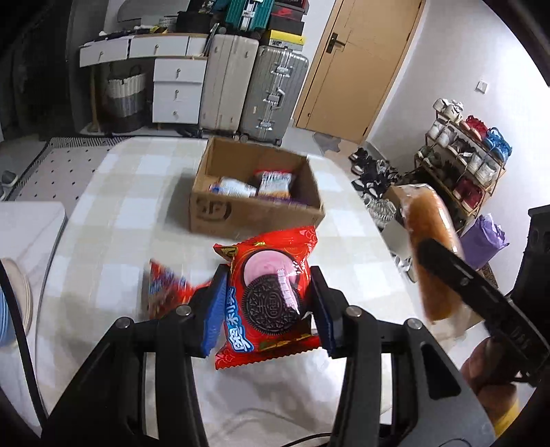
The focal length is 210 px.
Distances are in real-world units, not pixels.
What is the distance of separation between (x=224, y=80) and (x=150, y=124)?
83.9 cm

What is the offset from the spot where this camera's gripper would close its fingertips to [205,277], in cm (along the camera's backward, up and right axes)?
(-21.2, -7.3, -11.1)

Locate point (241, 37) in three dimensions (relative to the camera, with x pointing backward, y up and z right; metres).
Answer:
(-1.108, 1.275, -0.202)

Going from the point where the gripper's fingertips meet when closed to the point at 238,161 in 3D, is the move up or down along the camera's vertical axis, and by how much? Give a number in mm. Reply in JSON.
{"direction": "up", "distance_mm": 162}

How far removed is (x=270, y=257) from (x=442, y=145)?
197.0 centimetres

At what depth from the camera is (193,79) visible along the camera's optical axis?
1.291m

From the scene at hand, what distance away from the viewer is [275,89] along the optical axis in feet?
4.779

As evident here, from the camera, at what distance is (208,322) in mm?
73

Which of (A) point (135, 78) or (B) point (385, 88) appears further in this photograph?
(B) point (385, 88)

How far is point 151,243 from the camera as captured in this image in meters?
0.351

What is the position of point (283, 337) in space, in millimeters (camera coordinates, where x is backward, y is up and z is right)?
(-92, -60, 7)

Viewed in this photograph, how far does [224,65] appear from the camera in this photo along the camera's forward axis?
4.101 ft

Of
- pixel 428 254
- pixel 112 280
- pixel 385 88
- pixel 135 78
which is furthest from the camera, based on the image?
pixel 385 88

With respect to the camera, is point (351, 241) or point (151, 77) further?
point (151, 77)

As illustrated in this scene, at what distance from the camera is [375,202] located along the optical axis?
1579 mm

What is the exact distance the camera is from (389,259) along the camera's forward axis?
0.500 metres

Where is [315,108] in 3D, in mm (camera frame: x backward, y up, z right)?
(-2247, 1274, 544)

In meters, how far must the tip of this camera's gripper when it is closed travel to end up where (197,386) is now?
0.248

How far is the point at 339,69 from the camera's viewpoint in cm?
188.0

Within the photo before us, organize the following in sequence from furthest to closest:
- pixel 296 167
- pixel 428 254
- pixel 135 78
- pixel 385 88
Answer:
pixel 385 88, pixel 135 78, pixel 296 167, pixel 428 254

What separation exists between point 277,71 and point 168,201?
4.686 ft

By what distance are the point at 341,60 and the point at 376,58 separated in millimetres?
503

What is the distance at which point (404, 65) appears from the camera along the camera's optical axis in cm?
180.8

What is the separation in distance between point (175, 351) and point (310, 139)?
2448 mm

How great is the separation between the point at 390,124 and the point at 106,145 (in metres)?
3.228

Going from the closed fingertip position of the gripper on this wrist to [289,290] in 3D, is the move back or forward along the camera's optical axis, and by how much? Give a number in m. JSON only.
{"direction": "back", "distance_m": 0.029}

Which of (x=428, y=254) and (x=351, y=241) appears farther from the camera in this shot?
(x=351, y=241)
